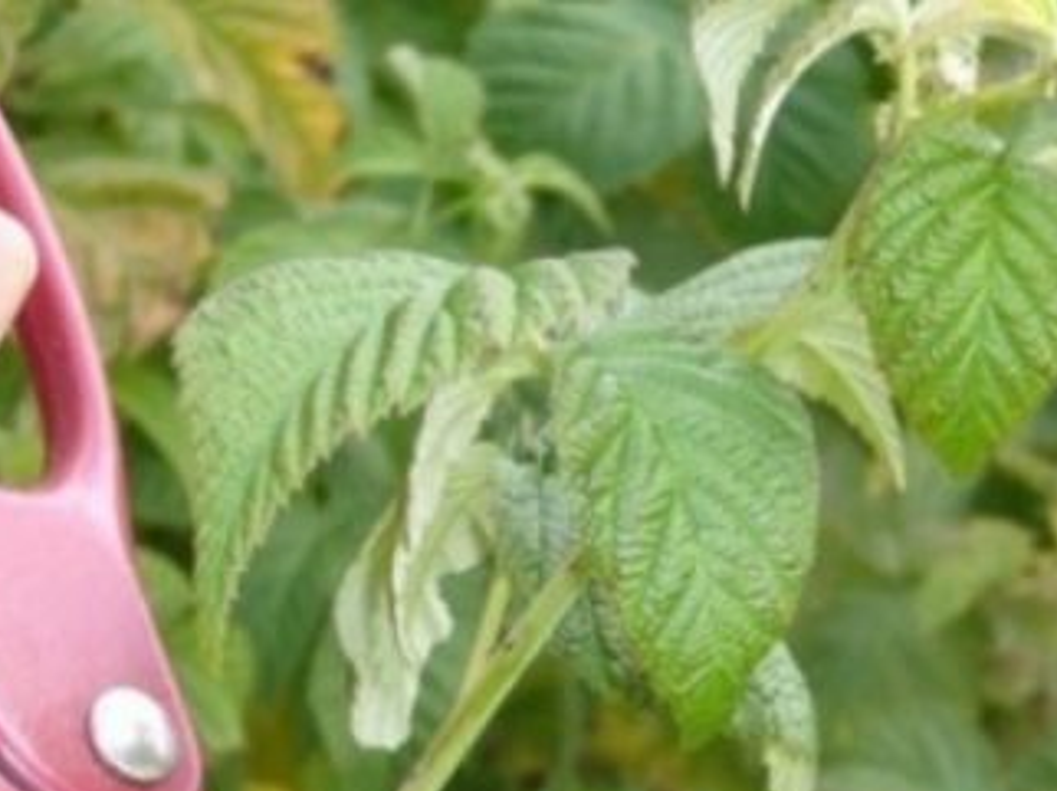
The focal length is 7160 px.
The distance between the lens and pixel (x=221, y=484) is 73.8 cm.
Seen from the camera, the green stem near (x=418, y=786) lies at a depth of 76.1 cm.
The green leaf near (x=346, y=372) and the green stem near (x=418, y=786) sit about 4.8 cm from each other.
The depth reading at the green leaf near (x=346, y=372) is 74.2 cm.
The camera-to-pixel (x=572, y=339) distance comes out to 74.6 cm.
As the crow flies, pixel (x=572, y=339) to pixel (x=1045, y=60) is 6.1 cm.
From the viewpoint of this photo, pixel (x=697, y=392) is 73.0 cm away.
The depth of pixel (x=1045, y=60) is 72.1 cm.
